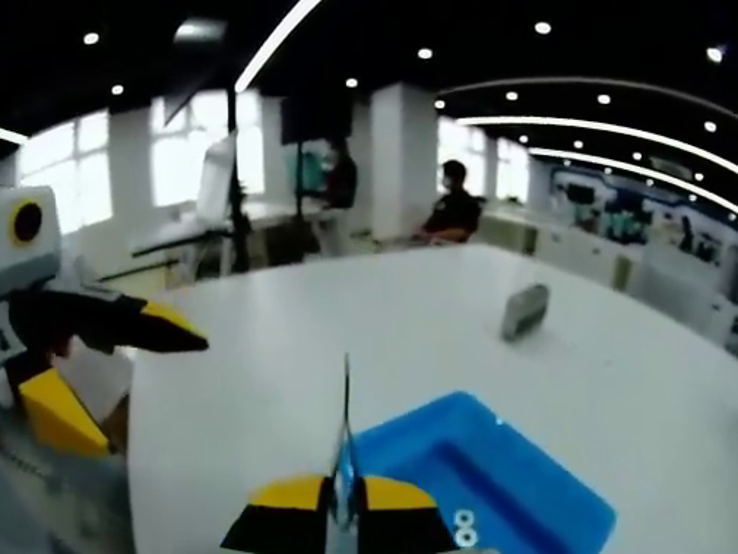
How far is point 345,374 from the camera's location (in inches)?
13.01

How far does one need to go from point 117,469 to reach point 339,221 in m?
2.243

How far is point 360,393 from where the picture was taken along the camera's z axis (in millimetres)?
304

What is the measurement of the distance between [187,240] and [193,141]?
11.115ft

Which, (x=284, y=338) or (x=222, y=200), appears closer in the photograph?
(x=284, y=338)

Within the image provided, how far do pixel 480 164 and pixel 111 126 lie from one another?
223.66 inches

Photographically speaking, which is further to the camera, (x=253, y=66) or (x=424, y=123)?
(x=424, y=123)

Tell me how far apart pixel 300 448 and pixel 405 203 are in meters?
3.789

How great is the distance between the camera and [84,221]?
8.303ft

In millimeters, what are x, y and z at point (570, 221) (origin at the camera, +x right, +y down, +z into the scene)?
(3317, -1036, 4283)

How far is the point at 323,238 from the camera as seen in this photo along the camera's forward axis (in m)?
2.333

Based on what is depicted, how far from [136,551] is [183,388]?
20.3cm

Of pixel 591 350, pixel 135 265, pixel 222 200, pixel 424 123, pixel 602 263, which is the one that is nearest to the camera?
pixel 591 350

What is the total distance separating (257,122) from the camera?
11.502 feet

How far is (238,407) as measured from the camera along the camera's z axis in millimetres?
269

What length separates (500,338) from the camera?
433 mm

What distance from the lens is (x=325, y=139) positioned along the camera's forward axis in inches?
65.27

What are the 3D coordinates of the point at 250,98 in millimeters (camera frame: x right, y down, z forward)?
(-1445, -2399, 3358)

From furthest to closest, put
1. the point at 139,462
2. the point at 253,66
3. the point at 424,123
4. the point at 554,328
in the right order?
the point at 424,123
the point at 253,66
the point at 554,328
the point at 139,462

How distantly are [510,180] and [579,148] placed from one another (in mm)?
1646

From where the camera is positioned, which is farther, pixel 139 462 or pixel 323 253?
pixel 323 253

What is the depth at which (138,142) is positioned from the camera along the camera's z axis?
271.1 cm

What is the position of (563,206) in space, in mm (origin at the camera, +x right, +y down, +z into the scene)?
(3249, -1288, 4377)
